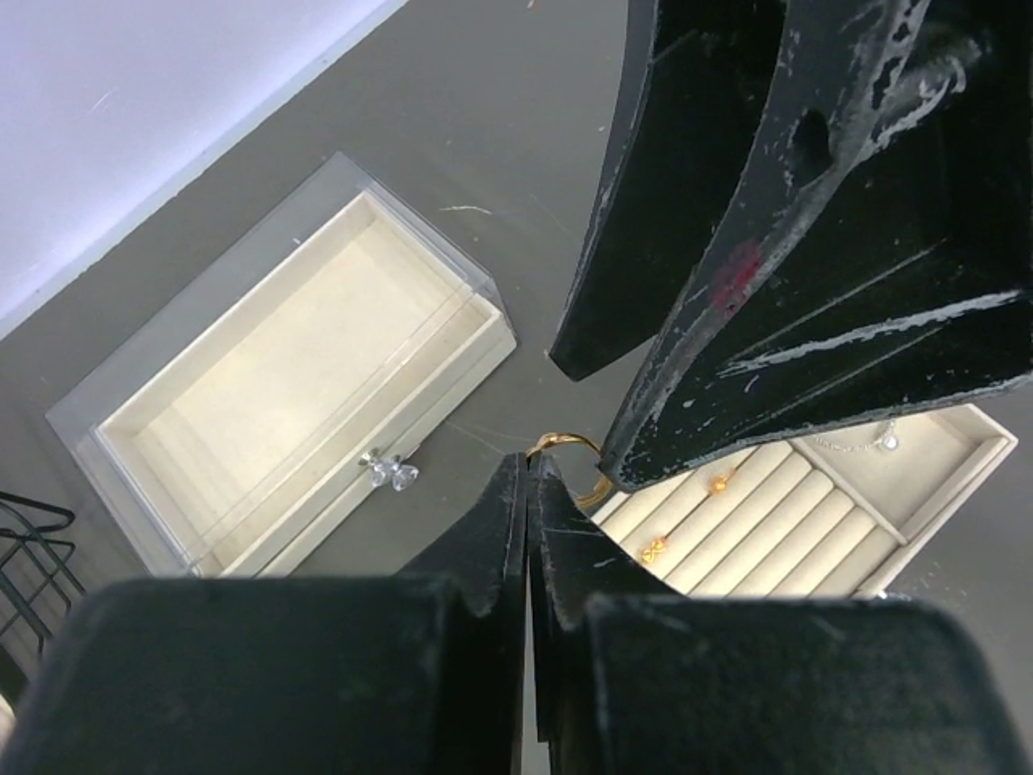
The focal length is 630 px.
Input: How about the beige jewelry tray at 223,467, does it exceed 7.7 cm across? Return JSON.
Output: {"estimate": true}
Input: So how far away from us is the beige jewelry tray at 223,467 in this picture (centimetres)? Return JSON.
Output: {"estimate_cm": 39.3}
